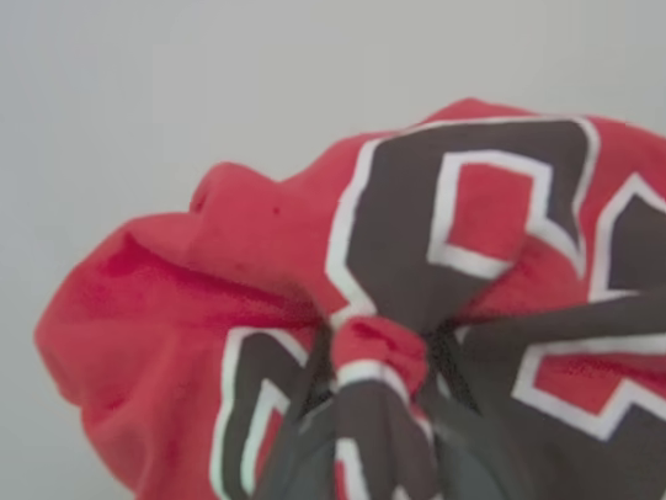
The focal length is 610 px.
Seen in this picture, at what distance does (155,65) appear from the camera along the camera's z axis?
1.613 feet

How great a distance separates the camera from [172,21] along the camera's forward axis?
469 mm

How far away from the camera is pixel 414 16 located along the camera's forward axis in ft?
1.354

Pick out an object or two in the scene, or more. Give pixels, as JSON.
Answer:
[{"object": "garment", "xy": [462, 301]}]

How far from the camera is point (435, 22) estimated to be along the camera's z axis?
411mm

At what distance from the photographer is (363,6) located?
0.418m

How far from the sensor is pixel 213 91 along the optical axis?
1.599 ft

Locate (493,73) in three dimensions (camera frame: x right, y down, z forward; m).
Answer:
(0.115, -0.127, 0.424)

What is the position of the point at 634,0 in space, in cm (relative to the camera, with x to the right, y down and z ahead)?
(19.5, -16.1, 37.0)

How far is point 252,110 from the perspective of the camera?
0.485m

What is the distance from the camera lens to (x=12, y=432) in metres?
0.578
